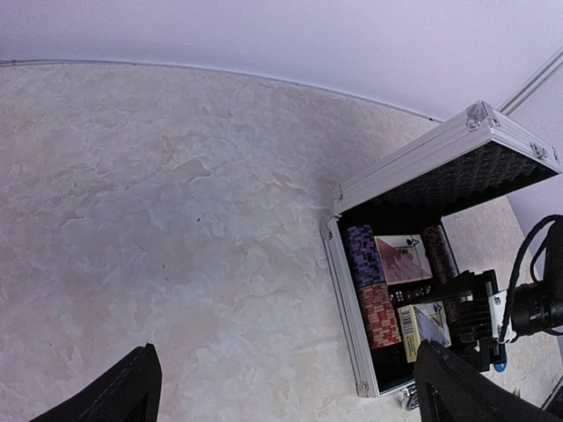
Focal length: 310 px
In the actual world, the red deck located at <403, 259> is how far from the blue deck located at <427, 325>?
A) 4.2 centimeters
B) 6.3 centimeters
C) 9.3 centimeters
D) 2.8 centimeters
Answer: C) 9.3 centimeters
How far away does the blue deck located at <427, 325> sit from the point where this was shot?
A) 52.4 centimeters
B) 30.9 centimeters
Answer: B) 30.9 centimeters
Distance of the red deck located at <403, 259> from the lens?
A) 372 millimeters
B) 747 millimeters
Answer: A) 372 millimeters
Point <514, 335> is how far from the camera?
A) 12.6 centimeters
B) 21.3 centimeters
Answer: B) 21.3 centimeters
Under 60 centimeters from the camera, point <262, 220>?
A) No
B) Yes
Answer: B) Yes
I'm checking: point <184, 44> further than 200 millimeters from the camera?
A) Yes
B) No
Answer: A) Yes
